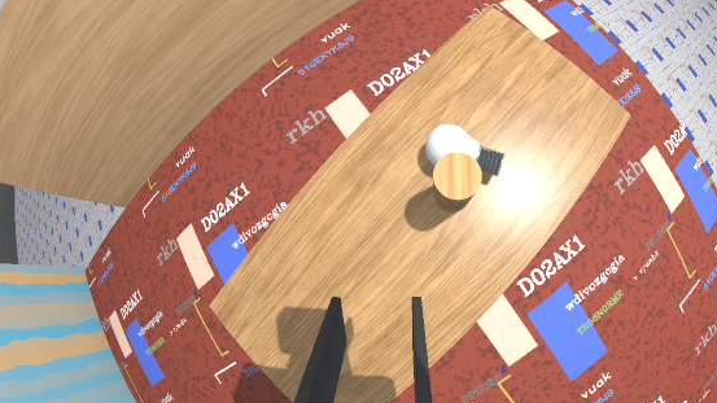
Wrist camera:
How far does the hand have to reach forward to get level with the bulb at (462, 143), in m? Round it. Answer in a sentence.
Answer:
The along-axis distance from the fingertips to the bulb at (462, 143) works out to 0.19 m.
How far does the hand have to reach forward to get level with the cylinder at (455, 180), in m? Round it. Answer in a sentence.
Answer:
The along-axis distance from the fingertips to the cylinder at (455, 180) works out to 0.14 m.
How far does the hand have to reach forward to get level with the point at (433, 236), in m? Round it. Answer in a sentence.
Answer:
The along-axis distance from the fingertips to the point at (433, 236) works out to 0.20 m.
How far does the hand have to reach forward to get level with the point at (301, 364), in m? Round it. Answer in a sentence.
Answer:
The along-axis distance from the fingertips to the point at (301, 364) works out to 0.16 m.
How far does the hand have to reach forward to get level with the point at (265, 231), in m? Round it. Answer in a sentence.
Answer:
The along-axis distance from the fingertips to the point at (265, 231) works out to 0.22 m.
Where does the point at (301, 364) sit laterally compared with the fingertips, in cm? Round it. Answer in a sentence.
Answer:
The off-center distance of the point at (301, 364) from the gripper centerline is 11 cm to the left.
